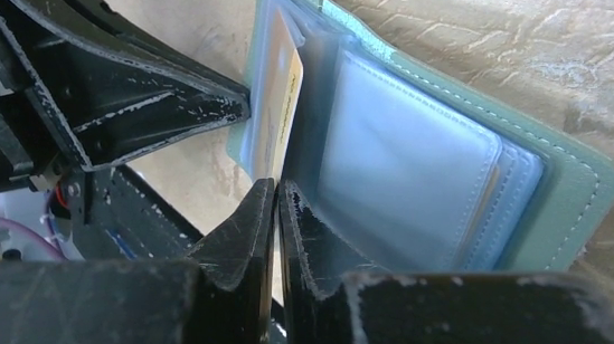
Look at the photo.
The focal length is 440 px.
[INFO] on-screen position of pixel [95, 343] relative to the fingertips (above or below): below
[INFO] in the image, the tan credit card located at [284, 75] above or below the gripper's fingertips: above
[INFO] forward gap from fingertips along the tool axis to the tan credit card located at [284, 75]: 0.05 m
